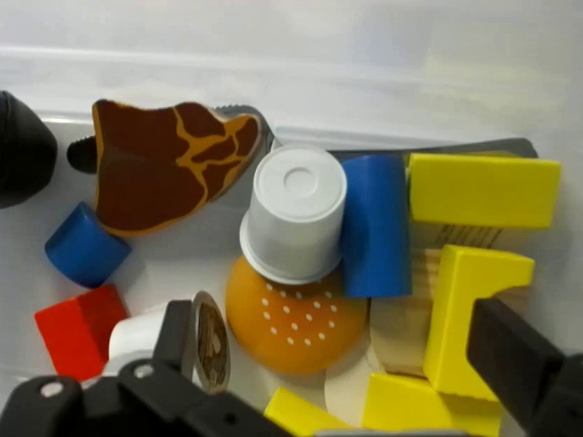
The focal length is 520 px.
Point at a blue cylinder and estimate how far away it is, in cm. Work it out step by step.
Pixel: (377, 222)
Endpoints: (370, 155), (377, 296)
Apparent span = √((377 − 370)² + (296 − 155)²) = 141 px
True span ≈ 6.0 cm
Depth = focal length × true span / apparent span = 520 × 6.0 / 141 = 22.1 cm
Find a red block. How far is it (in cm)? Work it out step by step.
Pixel: (77, 322)
Endpoints: (48, 351), (115, 324)
Apparent span = √((115 − 48)² + (351 − 324)²) = 72 px
True span ≈ 3.4 cm
Depth = focal length × true span / apparent span = 520 × 3.4 / 72 = 24.6 cm
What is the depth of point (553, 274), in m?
0.24
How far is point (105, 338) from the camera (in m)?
0.26
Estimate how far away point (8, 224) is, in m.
0.28
